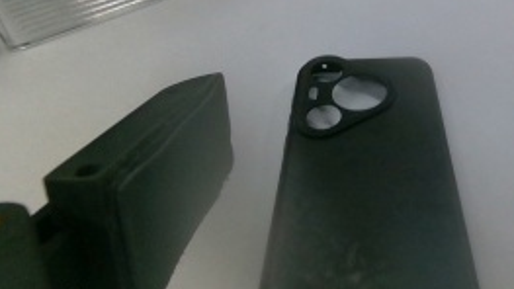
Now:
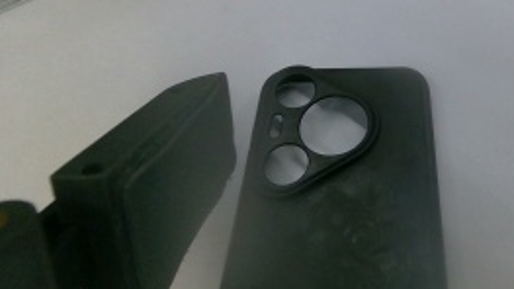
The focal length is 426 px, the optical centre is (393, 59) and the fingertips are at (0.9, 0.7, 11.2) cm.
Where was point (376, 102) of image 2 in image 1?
[392, 77]
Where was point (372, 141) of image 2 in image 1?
[390, 101]
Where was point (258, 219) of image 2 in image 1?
[304, 151]
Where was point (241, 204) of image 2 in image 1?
[288, 147]
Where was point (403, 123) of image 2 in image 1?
[415, 91]
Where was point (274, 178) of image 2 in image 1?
[315, 124]
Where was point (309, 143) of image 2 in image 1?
[340, 103]
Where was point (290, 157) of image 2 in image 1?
[326, 112]
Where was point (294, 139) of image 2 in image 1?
[328, 101]
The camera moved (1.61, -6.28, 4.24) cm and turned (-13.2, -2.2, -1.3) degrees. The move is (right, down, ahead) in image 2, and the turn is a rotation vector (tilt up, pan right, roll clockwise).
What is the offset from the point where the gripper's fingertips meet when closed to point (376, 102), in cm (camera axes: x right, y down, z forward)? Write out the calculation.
In image 1: (392, 77)
Lens distortion: small
Corrected for the turn = (392, 77) rotated by (13.2, 2.2, 1.3) degrees = (409, -22)
Disparity in y = -22 - 102 = -124 px
Pixels from centre = -22 - 59 = -81 px
Depth = (focal length · move down - pixels from centre · move ahead) / disparity = (426 · (-6.28) - (-81) · 4.24) / (-124) = (-2675.28 - (-343.44)) / (-124) = -2331.84 / (-124) = 18.8 cm
Right of the camera = (x - centre x) · depth / focal length = (376 - 393) · 18.8 / 426 = -0.8 cm
Down from the camera = (y - centre y) · depth / focal length = (102 - 59) · 18.8 / 426 = 1.9 cm
Offset = (right, down, depth) - fingertips = (-0.8, 1.9, 18.8) - (0.9, 0.7, 11.2) = (-1.7, 1.2, 7.6) cm
Would closing now pinch that exact spot? no
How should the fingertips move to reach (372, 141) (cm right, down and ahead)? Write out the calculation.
In image 1: (390, 101)
Lens distortion: small
Corrected for the turn = (390, 101) rotated by (13.2, 2.2, 1.3) degrees = (407, 2)
Disparity in y = 2 - 141 = -139 px
Pixels from centre = 2 - 59 = -57 px
Depth = (focal length · move down - pixels from centre · move ahead) / disparity = (426 · (-6.28) - (-57) · 4.24) / (-139) = (-2675.28 - (-241.68)) / (-139) = -2433.6 / (-139) = 17.5 cm
Right of the camera = (x - centre x) · depth / focal length = (372 - 393) · 17.5 / 426 = -0.9 cm
Down from the camera = (y - centre y) · depth / focal length = (141 - 59) · 17.5 / 426 = 3.4 cm
Offset = (right, down, depth) - fingertips = (-0.9, 3.4, 17.5) - (0.9, 0.7, 11.2) = (-1.8, 2.7, 6.3) cm
Would closing now pinch that exact spot? no
